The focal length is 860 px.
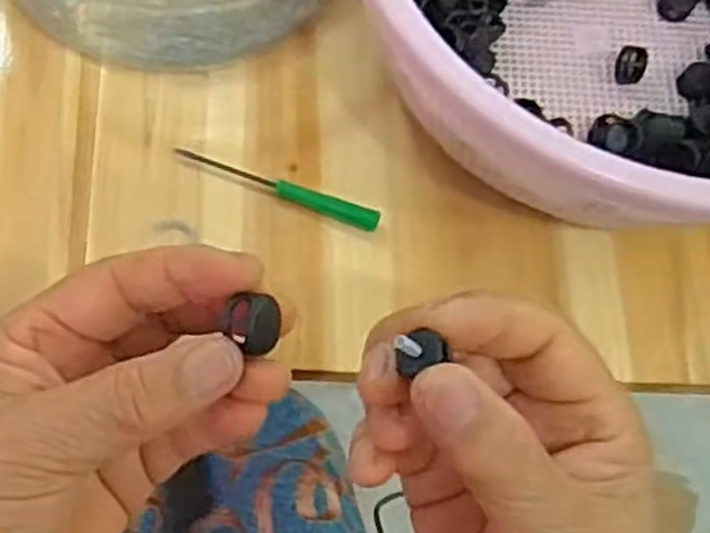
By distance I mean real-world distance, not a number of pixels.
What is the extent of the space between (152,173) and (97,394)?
0.20 m

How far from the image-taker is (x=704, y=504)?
3.988 ft

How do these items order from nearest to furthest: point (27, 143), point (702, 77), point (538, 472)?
point (538, 472) → point (27, 143) → point (702, 77)

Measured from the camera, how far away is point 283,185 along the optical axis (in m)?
0.39

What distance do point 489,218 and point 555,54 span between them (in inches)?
3.82

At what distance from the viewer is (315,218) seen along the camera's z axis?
0.40 metres

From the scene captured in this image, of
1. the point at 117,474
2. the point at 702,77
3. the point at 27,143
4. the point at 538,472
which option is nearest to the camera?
the point at 538,472

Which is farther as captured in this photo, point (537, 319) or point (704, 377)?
point (704, 377)

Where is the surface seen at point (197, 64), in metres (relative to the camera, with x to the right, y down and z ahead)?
(-0.078, -0.099, 0.422)

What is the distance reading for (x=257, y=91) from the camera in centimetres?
42.3

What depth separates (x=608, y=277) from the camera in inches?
16.34

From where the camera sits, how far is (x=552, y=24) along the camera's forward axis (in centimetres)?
46.0

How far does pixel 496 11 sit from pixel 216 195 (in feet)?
0.55

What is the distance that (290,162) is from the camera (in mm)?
413

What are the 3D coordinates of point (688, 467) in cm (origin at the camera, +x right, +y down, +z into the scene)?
(45.3, 27.9, 122.8)

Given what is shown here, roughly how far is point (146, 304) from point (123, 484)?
0.06 metres

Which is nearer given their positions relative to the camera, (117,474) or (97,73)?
(117,474)

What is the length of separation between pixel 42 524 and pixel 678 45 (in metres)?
0.39

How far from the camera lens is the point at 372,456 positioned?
23.4 centimetres

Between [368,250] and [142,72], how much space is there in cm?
14.3

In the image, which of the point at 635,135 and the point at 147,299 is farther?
the point at 635,135

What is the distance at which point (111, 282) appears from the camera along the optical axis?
24.1cm

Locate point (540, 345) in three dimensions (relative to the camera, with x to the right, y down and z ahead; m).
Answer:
(0.051, 0.022, 0.246)
